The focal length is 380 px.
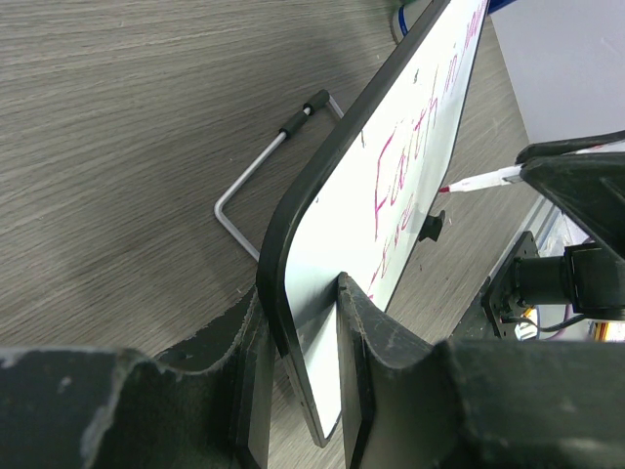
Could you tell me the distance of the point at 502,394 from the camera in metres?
0.032

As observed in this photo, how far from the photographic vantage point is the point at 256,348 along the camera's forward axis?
87mm

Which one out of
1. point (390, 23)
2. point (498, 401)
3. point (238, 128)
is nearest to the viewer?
point (498, 401)

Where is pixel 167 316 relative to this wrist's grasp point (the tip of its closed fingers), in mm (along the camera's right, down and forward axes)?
(-76, 25, 60)

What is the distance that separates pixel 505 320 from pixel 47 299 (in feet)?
1.583

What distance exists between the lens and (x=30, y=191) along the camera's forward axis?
175 millimetres

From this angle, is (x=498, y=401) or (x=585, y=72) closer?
(x=498, y=401)

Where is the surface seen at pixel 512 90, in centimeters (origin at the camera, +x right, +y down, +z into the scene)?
(33.8, -24.9, 64.6)

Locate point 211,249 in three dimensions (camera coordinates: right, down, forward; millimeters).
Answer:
(-62, 8, 232)

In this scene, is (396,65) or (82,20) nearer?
(396,65)

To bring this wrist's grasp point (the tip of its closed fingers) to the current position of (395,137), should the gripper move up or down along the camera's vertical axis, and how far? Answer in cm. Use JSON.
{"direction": "up", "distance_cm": 6.0}

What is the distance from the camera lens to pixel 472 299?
0.447 meters

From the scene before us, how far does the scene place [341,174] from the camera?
4.50 inches

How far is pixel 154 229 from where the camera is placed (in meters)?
0.211

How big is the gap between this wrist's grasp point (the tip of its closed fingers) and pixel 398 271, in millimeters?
165

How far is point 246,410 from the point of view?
0.075 m

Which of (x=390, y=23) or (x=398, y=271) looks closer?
(x=398, y=271)

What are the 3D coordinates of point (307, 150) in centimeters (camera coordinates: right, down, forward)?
(-0.5, -6.7, 29.8)

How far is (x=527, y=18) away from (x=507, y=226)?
1.137ft

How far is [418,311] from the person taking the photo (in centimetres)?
36.9

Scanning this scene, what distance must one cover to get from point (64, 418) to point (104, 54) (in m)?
0.228

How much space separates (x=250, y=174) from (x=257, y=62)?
8.7 centimetres

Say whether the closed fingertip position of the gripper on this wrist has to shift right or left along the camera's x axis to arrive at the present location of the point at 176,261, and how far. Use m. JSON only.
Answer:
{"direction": "left", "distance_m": 0.074}

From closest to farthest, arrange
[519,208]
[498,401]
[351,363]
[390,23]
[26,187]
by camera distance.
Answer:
[498,401]
[351,363]
[26,187]
[390,23]
[519,208]

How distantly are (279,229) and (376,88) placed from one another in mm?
63

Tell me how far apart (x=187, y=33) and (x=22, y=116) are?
113 millimetres

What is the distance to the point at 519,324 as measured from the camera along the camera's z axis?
50.6 centimetres
